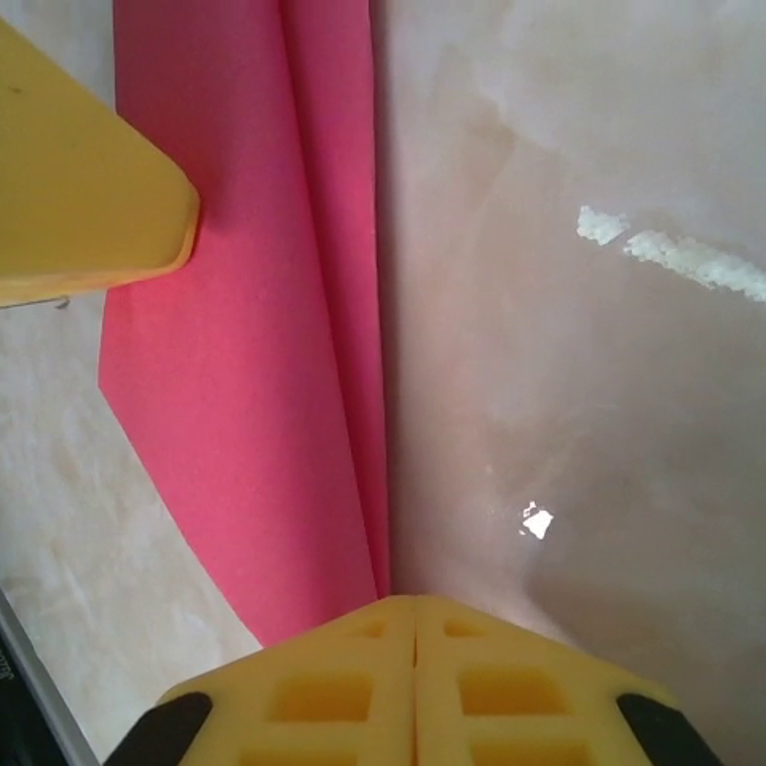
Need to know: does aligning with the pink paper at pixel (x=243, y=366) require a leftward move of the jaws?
yes

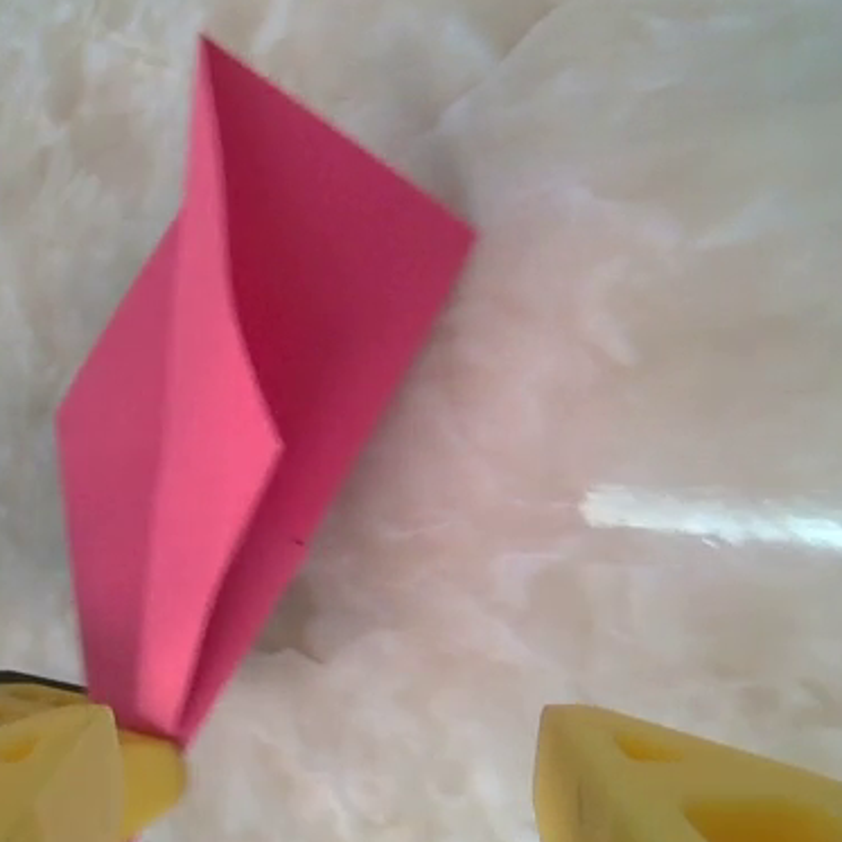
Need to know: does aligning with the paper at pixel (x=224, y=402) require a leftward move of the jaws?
yes

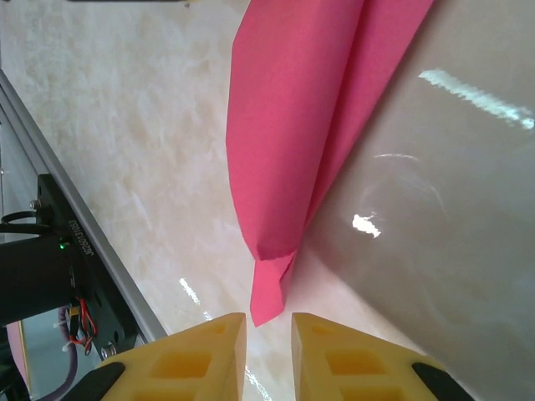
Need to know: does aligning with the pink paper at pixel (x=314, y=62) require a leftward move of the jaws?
no

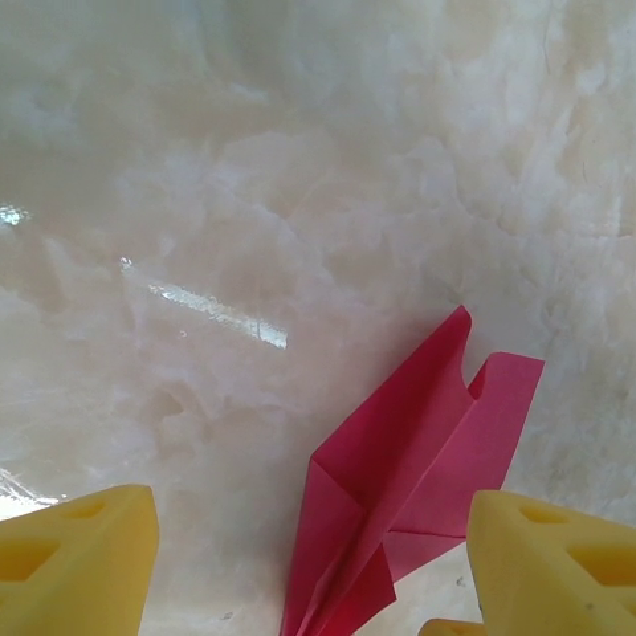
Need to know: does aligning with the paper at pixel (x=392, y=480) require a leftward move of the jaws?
no

